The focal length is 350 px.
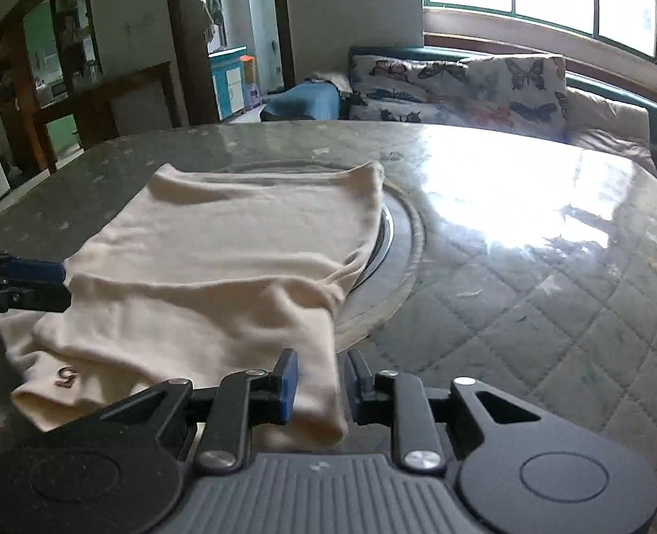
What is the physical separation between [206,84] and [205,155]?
2.168 metres

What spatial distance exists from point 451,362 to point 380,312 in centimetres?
5.9

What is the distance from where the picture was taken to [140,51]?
6.232 ft

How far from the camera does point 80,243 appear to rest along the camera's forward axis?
0.324 meters

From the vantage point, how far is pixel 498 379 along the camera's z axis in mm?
175

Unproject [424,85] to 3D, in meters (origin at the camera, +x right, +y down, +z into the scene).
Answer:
(0.473, -0.882, 1.496)

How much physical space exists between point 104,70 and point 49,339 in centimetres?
287.4

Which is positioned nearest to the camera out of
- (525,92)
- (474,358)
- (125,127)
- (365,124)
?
(474,358)

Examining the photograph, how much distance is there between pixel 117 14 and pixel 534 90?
9.020 feet

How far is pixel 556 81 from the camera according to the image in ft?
4.232

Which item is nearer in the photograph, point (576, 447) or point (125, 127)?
point (576, 447)

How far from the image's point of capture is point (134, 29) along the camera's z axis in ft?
5.861

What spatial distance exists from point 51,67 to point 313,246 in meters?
4.907

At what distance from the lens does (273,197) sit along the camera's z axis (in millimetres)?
352

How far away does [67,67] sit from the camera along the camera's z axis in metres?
2.074

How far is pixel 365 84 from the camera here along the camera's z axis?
157.7 centimetres

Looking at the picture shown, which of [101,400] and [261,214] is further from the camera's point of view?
[261,214]

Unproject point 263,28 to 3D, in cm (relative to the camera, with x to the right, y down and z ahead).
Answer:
(-76.4, -291.2, 349.8)

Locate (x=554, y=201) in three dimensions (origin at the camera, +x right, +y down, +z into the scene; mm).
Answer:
(252, -73, 326)

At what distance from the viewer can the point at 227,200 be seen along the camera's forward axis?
0.355 m

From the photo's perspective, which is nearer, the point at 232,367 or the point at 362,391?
the point at 362,391

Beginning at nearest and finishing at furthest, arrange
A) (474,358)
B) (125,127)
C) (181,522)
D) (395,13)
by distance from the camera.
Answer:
1. (181,522)
2. (474,358)
3. (395,13)
4. (125,127)

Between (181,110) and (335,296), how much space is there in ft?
8.207
